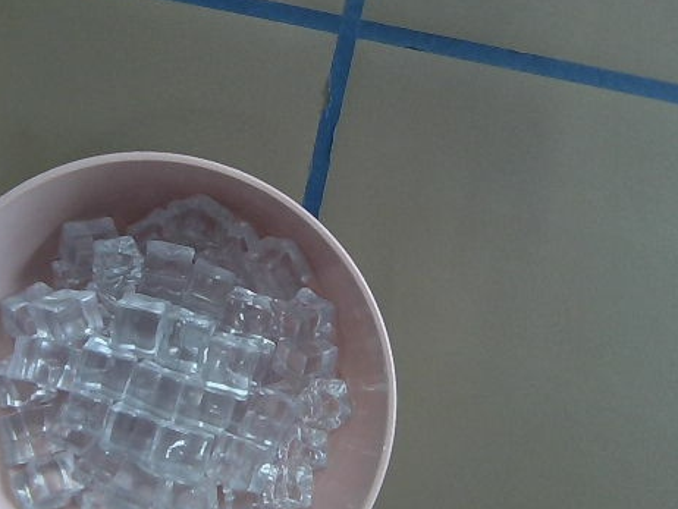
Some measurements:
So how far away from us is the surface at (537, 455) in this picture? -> Maybe 38 centimetres.
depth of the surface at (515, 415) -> I'd estimate 37 centimetres.
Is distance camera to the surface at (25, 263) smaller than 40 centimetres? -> yes
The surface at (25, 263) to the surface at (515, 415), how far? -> Estimated: 27 centimetres.
